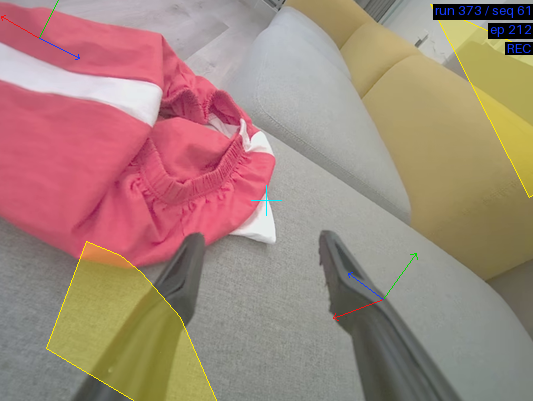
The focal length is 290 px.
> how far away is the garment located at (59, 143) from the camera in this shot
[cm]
17.9 centimetres.
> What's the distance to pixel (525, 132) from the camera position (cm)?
75.0 centimetres.
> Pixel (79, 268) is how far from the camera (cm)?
17.5 centimetres.
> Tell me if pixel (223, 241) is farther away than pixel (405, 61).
No.
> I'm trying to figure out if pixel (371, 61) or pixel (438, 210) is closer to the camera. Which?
Pixel (438, 210).
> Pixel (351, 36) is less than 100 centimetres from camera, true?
No.
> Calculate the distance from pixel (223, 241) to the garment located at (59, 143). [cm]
13.9 centimetres.
